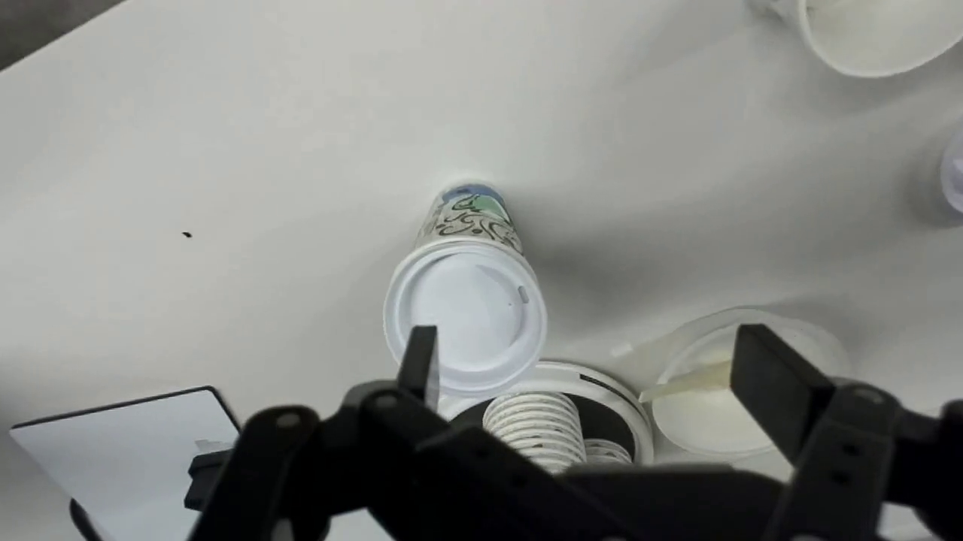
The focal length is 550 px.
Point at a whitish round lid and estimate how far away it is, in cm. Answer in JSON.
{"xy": [463, 288], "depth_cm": 31.3}
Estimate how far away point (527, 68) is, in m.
0.364
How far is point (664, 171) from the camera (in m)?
0.405
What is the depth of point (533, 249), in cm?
44.3
